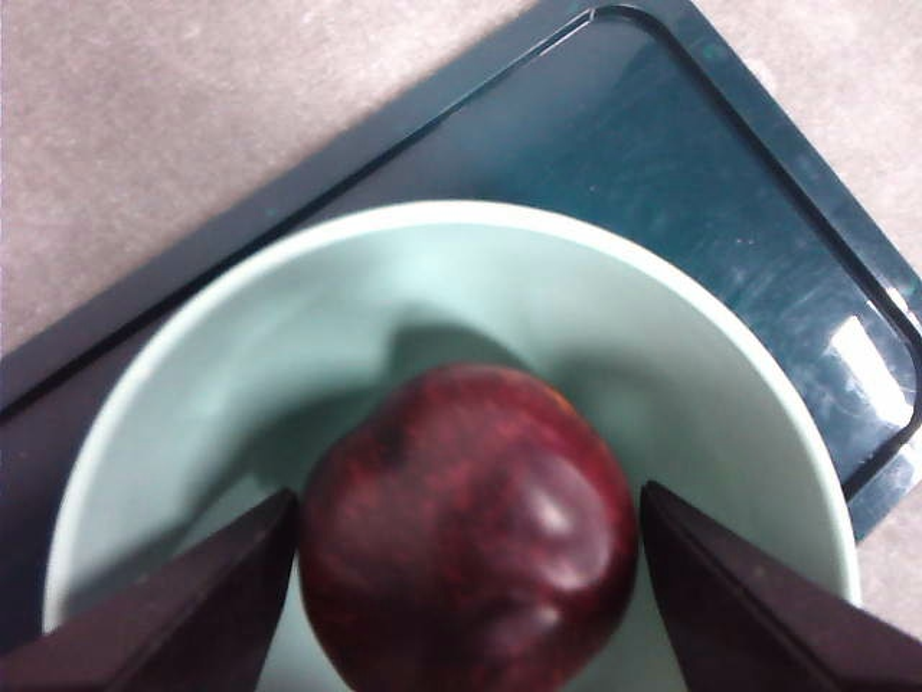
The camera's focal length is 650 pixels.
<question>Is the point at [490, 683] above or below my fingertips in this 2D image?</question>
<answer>below</answer>
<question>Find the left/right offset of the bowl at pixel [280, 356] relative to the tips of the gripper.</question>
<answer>38 mm to the left</answer>
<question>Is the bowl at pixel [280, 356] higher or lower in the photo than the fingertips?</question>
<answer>higher</answer>
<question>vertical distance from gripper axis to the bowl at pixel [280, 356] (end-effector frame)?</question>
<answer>25 mm up</answer>
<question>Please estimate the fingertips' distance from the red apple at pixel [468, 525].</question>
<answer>30 mm</answer>
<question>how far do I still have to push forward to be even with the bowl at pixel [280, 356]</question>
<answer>12 mm</answer>
